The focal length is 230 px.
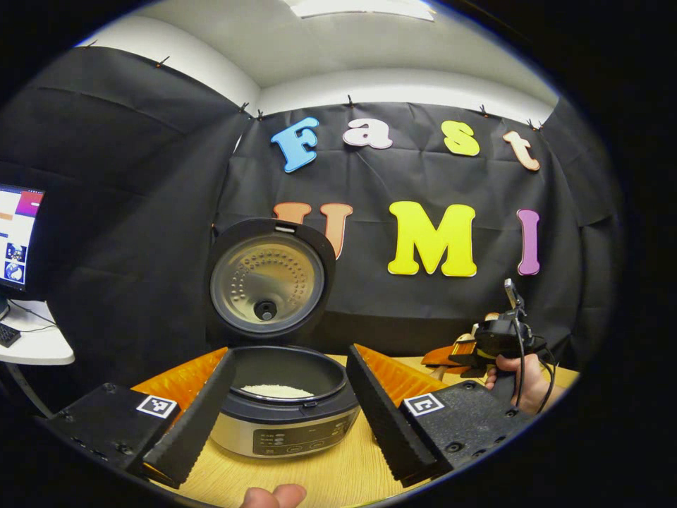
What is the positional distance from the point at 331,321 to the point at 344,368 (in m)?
0.46

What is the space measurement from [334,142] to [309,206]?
0.37 m

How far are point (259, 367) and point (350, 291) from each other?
0.46m

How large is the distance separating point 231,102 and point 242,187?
621 millimetres

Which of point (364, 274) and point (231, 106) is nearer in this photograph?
point (364, 274)

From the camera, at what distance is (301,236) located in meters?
0.33

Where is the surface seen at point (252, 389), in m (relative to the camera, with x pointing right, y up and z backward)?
(-0.143, -0.284, -0.315)

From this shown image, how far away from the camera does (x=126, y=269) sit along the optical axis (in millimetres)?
516

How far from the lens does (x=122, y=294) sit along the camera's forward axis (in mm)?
493

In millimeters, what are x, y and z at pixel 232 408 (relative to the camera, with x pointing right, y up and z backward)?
(-98, -182, -158)

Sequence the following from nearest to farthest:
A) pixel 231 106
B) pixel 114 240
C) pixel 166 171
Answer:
pixel 114 240 < pixel 166 171 < pixel 231 106

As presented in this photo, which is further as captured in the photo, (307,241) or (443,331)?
(443,331)

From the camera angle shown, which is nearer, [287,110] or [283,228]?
[283,228]

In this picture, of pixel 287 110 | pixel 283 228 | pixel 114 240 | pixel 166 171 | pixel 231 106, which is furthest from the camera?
pixel 287 110

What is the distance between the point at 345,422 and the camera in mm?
183

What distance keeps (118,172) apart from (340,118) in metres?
1.01

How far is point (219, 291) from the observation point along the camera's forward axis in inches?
11.96

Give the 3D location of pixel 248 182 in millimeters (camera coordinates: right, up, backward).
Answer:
(-395, 374, -907)

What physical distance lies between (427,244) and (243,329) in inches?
25.23

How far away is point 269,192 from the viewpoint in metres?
0.90

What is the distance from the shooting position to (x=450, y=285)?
0.70 m

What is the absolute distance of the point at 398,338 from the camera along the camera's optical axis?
0.72 metres

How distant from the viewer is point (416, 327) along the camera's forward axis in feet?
2.33
